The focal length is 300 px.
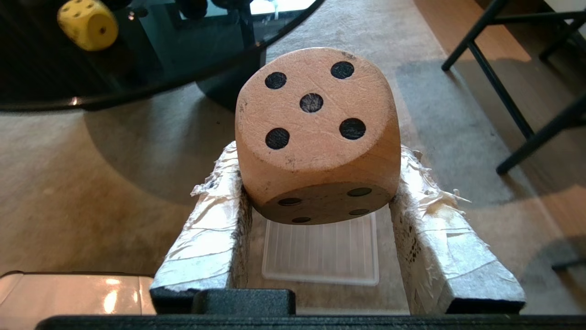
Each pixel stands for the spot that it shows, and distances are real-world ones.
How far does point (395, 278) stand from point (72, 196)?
2.803 feet

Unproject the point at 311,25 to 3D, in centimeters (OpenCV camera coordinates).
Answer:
(6.9, -54.2, 111.4)

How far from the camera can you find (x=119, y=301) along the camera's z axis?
1.401 feet

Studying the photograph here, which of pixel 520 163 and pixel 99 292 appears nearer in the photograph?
pixel 99 292

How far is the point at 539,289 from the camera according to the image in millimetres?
685

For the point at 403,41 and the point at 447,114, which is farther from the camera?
the point at 403,41

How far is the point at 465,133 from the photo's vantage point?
885mm

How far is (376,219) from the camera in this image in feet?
2.475

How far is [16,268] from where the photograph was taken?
0.704 metres

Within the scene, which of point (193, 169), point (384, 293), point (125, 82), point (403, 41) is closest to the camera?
point (125, 82)

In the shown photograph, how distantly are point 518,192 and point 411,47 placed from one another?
23.40 inches

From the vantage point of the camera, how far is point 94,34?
0.408 metres

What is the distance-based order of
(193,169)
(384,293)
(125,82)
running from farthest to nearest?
(193,169) > (384,293) > (125,82)

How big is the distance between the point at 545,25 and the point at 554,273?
97.7 centimetres

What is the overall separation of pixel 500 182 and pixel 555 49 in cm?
58.0

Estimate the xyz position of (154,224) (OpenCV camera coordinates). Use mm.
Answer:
(-355, 142, 752)

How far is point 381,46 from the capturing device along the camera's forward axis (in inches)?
41.62

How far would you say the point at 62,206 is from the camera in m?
0.775

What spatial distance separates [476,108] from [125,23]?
3.166ft

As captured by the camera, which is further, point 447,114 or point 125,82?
point 447,114

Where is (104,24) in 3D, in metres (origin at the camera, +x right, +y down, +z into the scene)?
(-0.267, -0.203, 0.413)

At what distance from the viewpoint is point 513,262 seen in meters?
0.712

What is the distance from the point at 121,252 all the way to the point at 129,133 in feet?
1.168
